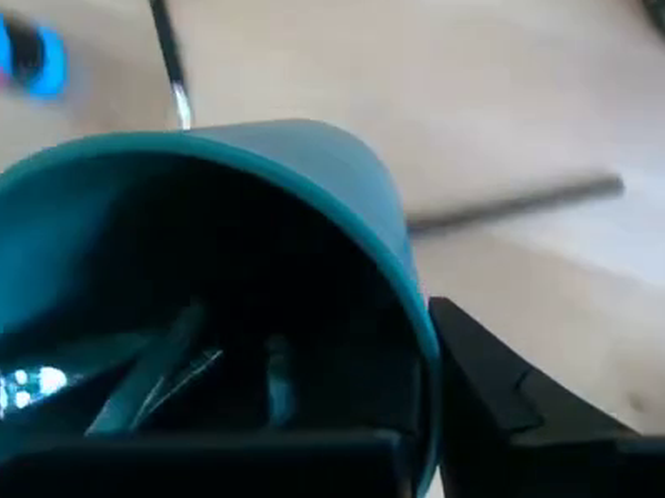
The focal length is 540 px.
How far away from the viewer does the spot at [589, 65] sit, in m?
0.23 metres
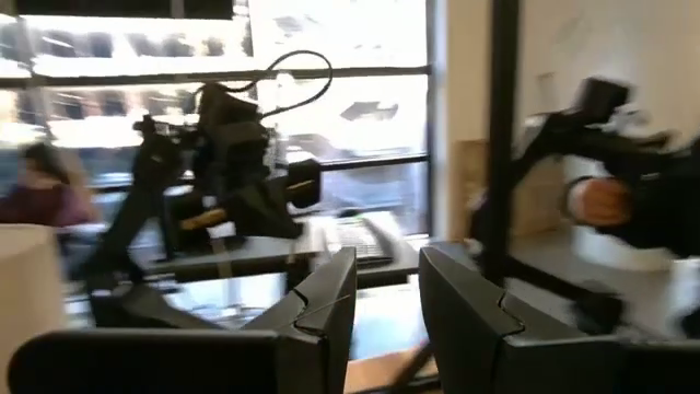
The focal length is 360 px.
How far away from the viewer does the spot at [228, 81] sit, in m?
2.97 metres
